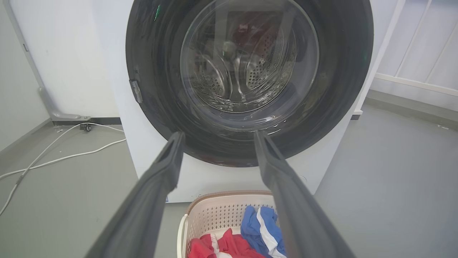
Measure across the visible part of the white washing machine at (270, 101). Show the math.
Real span ≈ 54.0 cm
Opposite edges: (116, 101), (356, 101)
Span in the image = 356 - 116 = 240 px
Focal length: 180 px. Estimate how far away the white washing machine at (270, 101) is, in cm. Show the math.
Depth = focal length × real span / span in the image = 180 × 54.0 / 240 = 40.5 cm
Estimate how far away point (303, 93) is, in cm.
43.0
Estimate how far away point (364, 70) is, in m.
0.354
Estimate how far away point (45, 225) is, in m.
0.544
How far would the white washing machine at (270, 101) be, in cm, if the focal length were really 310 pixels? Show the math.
Depth = focal length × real span / span in the image = 310 × 54.0 / 240 = 69.8 cm
